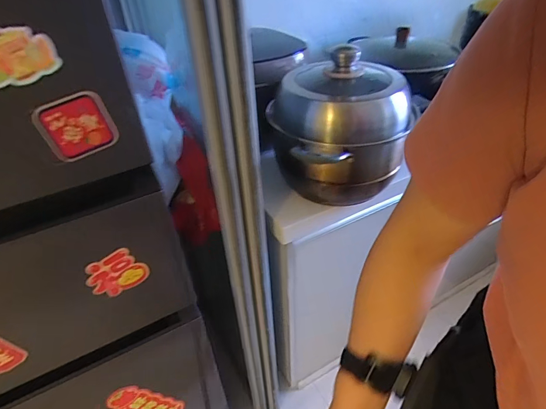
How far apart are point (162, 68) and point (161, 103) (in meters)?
0.068

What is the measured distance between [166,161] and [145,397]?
47.3 cm

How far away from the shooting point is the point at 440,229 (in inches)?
12.83

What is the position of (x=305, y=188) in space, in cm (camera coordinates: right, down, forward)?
(6.8, -3.4, 74.2)

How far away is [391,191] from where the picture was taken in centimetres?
83.6

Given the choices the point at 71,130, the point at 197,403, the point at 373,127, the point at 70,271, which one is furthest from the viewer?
the point at 197,403

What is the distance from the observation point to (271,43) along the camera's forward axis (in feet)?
2.653

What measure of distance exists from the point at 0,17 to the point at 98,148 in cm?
14.6

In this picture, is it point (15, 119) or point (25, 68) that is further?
point (15, 119)

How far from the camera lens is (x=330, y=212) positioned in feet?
2.478

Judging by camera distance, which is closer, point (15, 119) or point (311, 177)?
point (15, 119)

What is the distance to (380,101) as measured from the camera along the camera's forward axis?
0.613 metres

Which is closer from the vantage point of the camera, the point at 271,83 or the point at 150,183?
the point at 150,183

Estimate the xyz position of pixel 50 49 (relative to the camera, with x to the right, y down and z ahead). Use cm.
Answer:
(-21.2, -14.8, 34.0)

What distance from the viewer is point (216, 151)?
1.908 ft

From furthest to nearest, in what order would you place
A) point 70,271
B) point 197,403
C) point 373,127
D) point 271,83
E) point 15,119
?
point 197,403 → point 271,83 → point 70,271 → point 373,127 → point 15,119

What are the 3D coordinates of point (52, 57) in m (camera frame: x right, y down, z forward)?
(-0.212, -0.142, 0.344)

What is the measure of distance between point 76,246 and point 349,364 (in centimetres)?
53.6

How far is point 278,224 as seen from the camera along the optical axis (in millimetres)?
721

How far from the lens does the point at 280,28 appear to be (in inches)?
34.87

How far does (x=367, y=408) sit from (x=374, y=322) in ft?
0.318

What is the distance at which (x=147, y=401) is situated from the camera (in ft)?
2.383

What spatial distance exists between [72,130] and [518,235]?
16.46 inches
